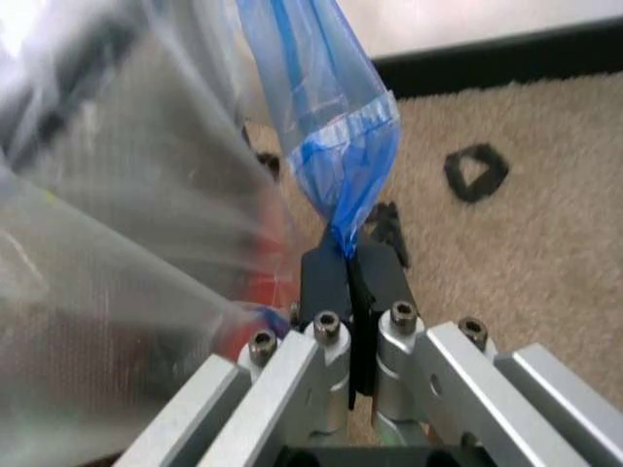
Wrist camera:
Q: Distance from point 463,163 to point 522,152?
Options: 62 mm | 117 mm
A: 62 mm
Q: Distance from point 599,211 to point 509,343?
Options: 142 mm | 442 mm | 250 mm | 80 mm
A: 142 mm
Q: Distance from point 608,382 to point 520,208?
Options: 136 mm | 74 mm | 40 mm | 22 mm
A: 136 mm
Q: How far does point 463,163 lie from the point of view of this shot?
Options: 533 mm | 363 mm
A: 363 mm
